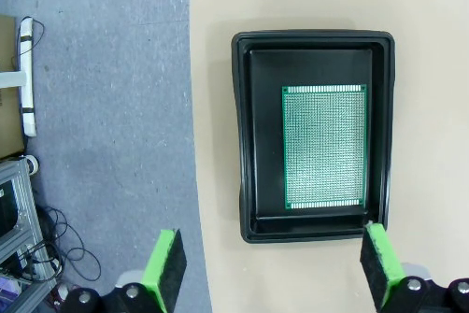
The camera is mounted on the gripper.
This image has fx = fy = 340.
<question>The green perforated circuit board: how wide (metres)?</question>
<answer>about 0.079 metres</answer>
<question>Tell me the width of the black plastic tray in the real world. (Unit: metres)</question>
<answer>about 0.133 metres</answer>
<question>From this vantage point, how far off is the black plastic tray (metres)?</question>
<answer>about 0.300 metres</answer>
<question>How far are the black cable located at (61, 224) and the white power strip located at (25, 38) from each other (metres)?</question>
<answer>about 0.827 metres</answer>
